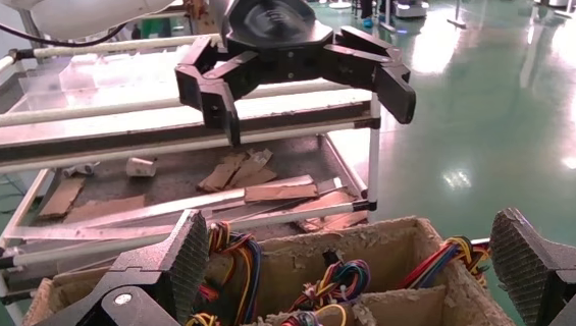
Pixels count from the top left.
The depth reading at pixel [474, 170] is 7.3 ft.
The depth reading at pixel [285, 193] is 4.7 ft.
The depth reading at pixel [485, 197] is 6.6 ft.
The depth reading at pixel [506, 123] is 8.7 ft.
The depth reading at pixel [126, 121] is 3.7 ft.
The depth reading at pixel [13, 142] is 3.5 ft.
